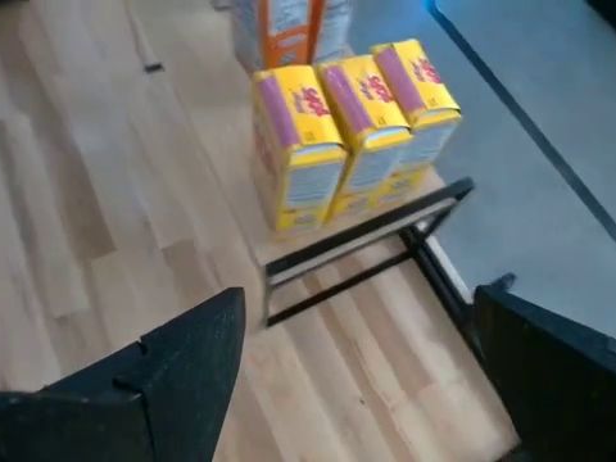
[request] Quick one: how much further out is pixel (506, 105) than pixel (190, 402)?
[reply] Approximately 180.5 centimetres.
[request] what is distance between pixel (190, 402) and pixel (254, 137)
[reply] About 26.6 centimetres, straight-line.
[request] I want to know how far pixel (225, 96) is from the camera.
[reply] Roughly 41.3 centimetres from the viewpoint.
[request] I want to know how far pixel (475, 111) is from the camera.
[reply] I'd estimate 183.9 centimetres.
